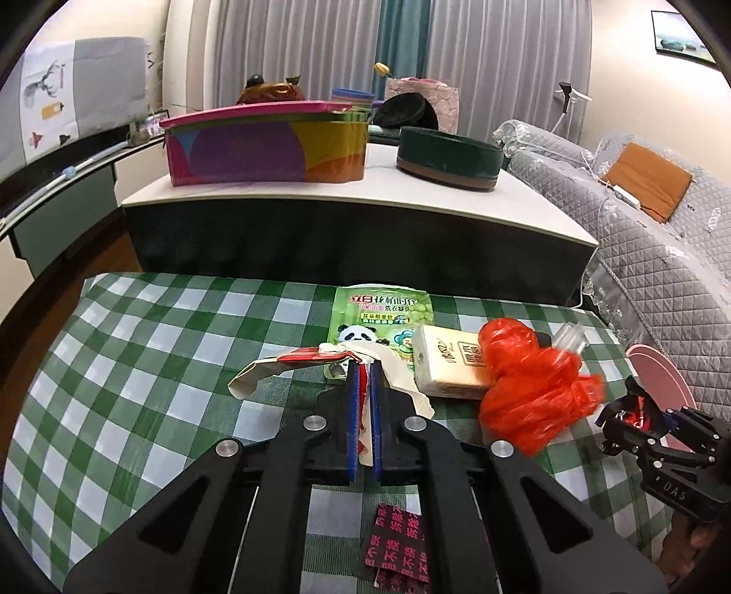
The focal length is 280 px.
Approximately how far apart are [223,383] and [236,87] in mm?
2244

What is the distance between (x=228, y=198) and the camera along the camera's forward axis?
241mm

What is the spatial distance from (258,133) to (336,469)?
0.284m

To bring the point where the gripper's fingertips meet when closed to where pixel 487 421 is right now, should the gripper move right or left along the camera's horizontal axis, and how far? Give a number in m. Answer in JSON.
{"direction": "right", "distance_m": 0.078}

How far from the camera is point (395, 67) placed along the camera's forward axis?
55.64 inches

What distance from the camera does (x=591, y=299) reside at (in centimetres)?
74.7

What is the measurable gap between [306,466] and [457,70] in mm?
2251

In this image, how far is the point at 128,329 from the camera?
21.4 centimetres

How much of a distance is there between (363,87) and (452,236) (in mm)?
1912

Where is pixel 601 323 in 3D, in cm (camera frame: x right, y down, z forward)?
(33.4, 3.7, 29.3)

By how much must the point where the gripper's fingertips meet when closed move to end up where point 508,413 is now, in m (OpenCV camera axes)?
(0.085, 0.034, 0.012)

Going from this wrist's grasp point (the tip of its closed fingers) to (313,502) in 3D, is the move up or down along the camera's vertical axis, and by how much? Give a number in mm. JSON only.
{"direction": "down", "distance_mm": 90}

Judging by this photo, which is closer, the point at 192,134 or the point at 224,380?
the point at 224,380

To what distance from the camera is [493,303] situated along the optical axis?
29.5 cm

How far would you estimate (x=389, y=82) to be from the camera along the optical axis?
24.25 inches

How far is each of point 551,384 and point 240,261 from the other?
305mm

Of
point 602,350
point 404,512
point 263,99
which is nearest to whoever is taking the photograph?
point 404,512

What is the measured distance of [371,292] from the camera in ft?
0.930

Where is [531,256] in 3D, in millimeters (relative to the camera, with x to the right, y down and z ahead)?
(182, -46, 269)

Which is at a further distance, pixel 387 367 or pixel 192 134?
pixel 192 134

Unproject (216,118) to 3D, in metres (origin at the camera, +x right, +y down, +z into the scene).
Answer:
(-0.148, -0.178, 0.208)

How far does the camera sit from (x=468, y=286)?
299 mm

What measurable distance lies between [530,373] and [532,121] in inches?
93.48

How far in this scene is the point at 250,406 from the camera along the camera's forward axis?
18.4 centimetres

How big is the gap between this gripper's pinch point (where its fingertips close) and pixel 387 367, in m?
0.019

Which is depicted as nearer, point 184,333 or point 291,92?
point 184,333

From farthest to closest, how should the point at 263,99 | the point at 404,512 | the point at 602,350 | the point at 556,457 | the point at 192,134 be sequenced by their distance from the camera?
the point at 263,99 > the point at 602,350 > the point at 192,134 > the point at 556,457 > the point at 404,512
